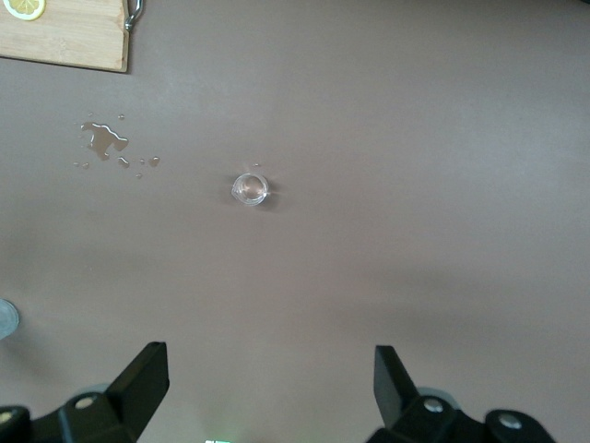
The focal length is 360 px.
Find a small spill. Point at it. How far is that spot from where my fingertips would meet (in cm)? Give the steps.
Where the fingertips would meet: at (273, 353), depth ~ 16.4 cm
Small spill: at (105, 137), depth ~ 57.7 cm
Ahead = object depth - fingertip depth = 57.7 - 16.4 = 41.3 cm
Right of the fingertips ~ -30.1 cm
Down from the fingertips ~ -19.8 cm
Total distance = sqrt(ahead**2 + right**2 + down**2) = sqrt(41.3**2 + (-30.1)**2 + (-19.8)**2) = 54.8 cm
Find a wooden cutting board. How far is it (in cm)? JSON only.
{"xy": [76, 32], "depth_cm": 53.2}
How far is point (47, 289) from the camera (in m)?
0.626
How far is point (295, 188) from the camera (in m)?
0.585
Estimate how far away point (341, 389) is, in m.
0.647
